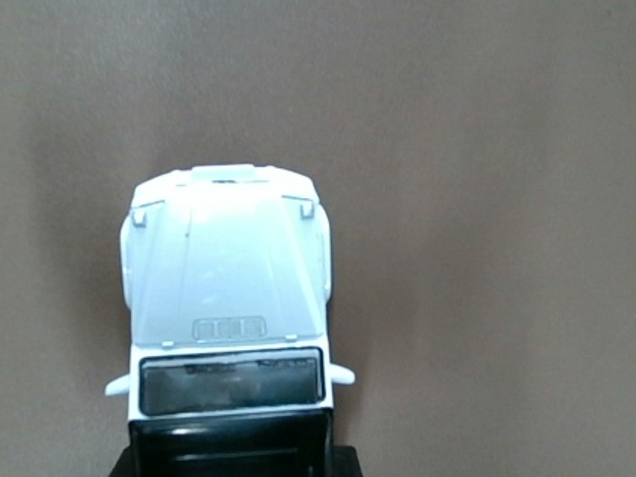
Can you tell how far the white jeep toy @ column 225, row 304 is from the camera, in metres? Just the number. 0.129
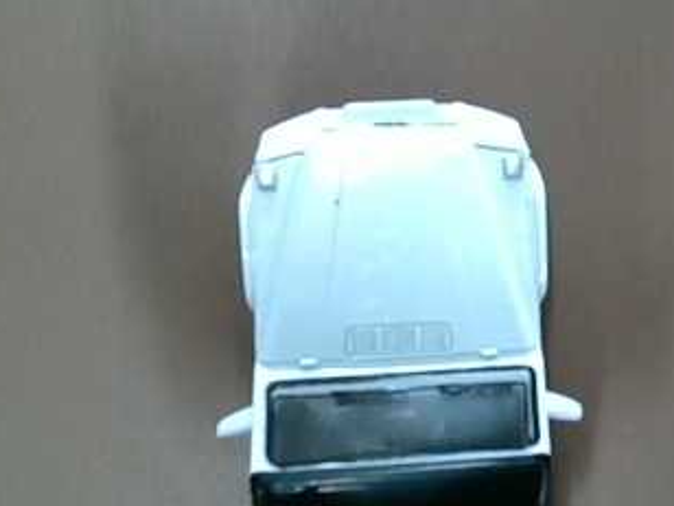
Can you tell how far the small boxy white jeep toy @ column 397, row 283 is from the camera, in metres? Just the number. 0.132
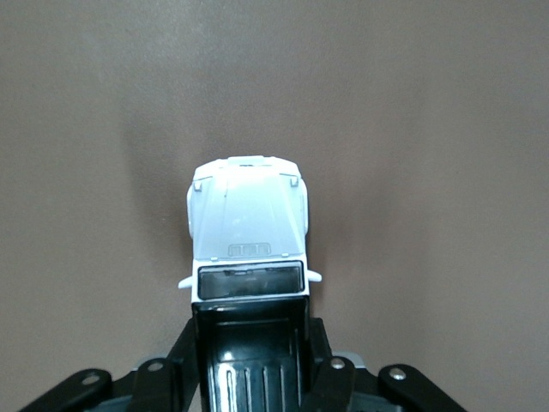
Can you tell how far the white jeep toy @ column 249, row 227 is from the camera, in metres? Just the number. 0.133
